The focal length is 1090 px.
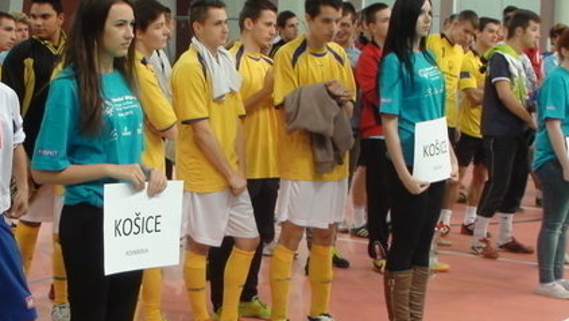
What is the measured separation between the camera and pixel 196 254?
577 cm

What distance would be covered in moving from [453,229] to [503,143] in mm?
1341

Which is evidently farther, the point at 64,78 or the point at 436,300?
the point at 436,300

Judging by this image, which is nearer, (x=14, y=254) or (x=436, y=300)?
(x=14, y=254)

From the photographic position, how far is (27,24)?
706cm

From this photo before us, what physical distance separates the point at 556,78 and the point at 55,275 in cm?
326

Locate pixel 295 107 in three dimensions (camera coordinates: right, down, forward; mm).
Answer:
(57, -273, 5642)

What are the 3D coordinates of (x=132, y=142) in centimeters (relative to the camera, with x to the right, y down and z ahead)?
(-55, -7, 392)

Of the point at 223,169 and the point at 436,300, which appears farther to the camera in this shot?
the point at 436,300

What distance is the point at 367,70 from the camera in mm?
6429

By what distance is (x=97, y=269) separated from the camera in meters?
3.75

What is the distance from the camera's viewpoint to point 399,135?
18.3ft

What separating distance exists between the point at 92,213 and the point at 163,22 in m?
1.50

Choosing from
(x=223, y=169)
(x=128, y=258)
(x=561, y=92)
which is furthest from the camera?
(x=561, y=92)

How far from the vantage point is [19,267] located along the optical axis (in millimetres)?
4247

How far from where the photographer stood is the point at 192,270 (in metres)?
5.74

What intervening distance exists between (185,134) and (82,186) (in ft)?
6.30

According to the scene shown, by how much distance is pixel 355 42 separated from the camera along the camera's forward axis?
33.9 feet

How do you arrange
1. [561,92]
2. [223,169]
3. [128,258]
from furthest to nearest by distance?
[561,92], [223,169], [128,258]

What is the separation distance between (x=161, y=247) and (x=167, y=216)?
13 cm

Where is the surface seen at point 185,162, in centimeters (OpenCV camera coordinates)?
(-51, 1, 564)

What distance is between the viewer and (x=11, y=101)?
4.52 m

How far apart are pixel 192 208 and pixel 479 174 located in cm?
390
